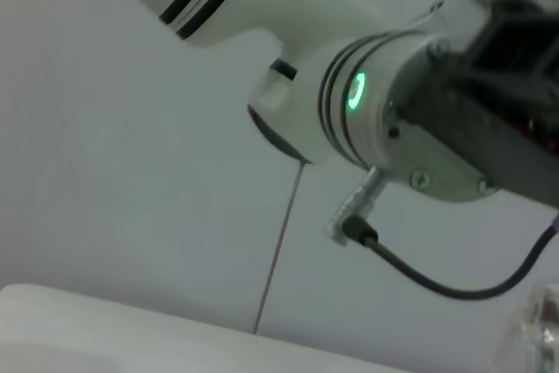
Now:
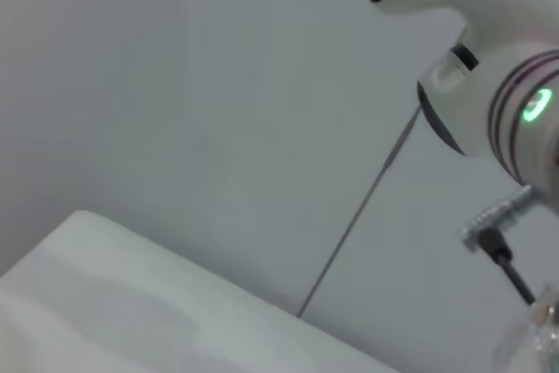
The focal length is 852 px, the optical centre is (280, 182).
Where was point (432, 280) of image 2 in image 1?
[374, 264]
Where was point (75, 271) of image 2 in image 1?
[9, 352]
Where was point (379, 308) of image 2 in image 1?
[330, 304]
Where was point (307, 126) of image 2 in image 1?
[214, 146]
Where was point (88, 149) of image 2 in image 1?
[3, 221]
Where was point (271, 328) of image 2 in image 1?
[227, 352]
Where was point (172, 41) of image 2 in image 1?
[60, 95]
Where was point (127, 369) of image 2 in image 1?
out of view
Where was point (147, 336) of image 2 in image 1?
out of view
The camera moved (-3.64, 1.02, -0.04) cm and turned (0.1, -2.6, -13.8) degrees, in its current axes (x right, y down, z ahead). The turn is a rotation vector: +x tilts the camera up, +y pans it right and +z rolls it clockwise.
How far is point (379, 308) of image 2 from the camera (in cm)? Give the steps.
In image 1: (330, 304)
Lens distortion: small
Without the rotation = (330, 304) rotated by (-0.1, 2.6, 13.8) degrees = (338, 319)
Parallax in x = 338 - 379 = -41 px
Pixels from centre = 338 - 280 = 58 px
Depth = (focal length * move right - pixels from centre * move ahead) / parallax = (852 * (-3.64) - 58 * (-0.04)) / (-41) = (-3101.28 - (-2.32)) / (-41) = -3098.96 / (-41) = 75.6 cm
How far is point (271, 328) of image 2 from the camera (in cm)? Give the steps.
In image 1: (227, 352)
Lens distortion: small
Without the rotation = (227, 352) rotated by (-0.1, 2.6, 13.8) degrees = (226, 340)
Parallax in x = 226 - 271 = -45 px
Pixels from centre = 226 - 280 = -54 px
Depth = (focal length * move right - pixels from centre * move ahead) / parallax = (852 * (-3.64) - (-54) * (-0.04)) / (-45) = (-3101.28 - 2.16) / (-45) = -3103.44 / (-45) = 69.0 cm
